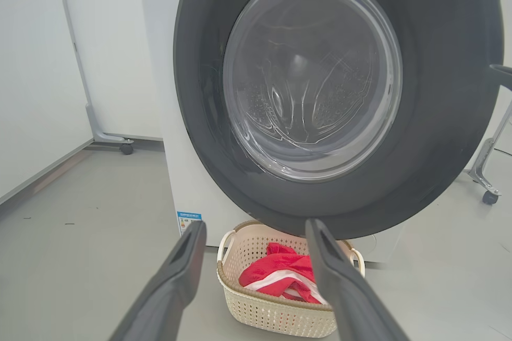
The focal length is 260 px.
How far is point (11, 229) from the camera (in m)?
0.74
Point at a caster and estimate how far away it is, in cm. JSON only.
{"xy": [491, 198], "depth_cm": 95.1}
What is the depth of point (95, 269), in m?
0.64
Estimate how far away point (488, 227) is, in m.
0.84
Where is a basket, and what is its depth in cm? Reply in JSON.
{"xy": [299, 318], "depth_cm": 43.6}
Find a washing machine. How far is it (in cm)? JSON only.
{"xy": [326, 95], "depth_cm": 47.5}
